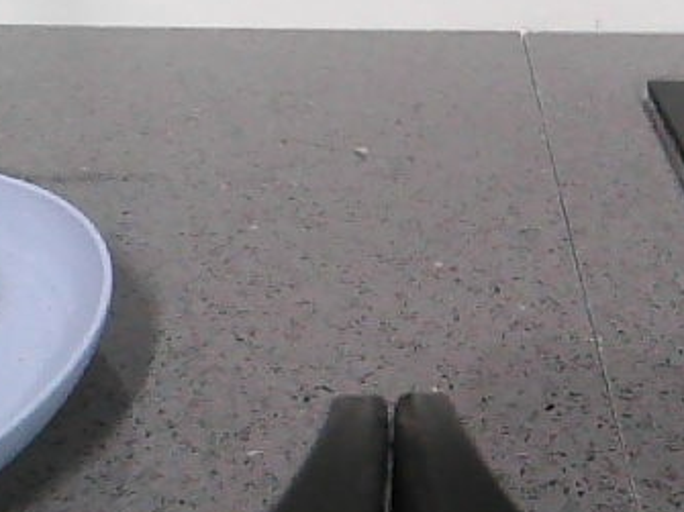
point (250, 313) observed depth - 35.7 centimeters
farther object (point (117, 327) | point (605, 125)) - point (605, 125)
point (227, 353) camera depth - 33.6 centimeters
